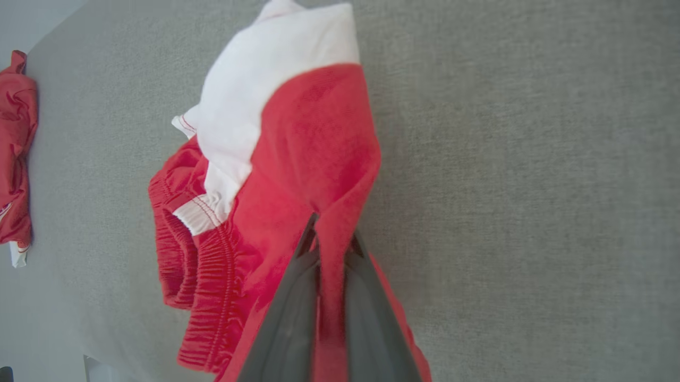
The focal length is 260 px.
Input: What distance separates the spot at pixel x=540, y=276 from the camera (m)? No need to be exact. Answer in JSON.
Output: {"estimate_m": 0.12}
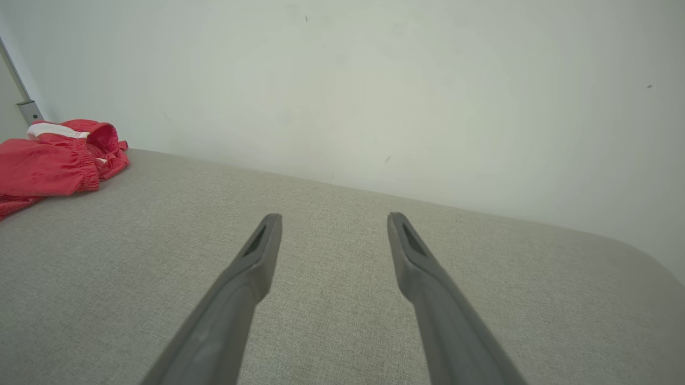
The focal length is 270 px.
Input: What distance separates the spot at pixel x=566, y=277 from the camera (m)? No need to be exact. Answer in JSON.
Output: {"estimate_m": 0.30}
